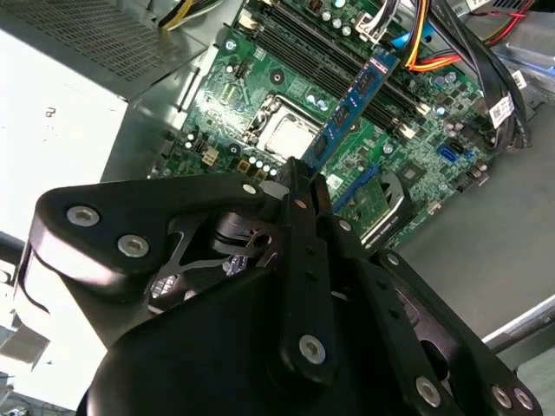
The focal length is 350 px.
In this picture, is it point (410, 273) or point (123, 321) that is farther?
point (410, 273)

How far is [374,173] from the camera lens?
0.299 m

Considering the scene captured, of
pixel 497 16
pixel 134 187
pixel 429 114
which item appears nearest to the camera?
pixel 134 187

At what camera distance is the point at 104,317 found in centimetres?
6.9

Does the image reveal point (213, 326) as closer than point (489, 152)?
Yes

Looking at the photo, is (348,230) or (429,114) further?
(429,114)

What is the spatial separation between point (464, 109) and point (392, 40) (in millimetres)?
91

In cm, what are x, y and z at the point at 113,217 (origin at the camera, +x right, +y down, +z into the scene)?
(-3.7, 0.3, 7.8)

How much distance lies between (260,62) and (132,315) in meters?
0.242

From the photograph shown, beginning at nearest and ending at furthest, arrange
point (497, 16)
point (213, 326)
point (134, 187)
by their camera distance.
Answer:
point (213, 326)
point (134, 187)
point (497, 16)

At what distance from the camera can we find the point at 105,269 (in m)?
0.067

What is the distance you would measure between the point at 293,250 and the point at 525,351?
18.8 centimetres

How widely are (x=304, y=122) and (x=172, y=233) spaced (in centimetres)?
21.8

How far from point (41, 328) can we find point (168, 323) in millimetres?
44

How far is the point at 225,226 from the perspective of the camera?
0.365ft

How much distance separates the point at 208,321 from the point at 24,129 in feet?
0.492

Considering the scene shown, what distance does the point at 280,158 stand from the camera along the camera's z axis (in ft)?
1.017

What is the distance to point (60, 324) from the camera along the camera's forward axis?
7.5 cm

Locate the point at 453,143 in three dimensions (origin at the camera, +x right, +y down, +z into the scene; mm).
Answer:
(149, -52, 286)

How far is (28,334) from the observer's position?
0.309 metres

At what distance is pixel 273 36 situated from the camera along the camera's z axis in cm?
25.6

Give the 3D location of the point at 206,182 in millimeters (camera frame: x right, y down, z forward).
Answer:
(-22, -7, 108)

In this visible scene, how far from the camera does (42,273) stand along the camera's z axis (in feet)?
0.240
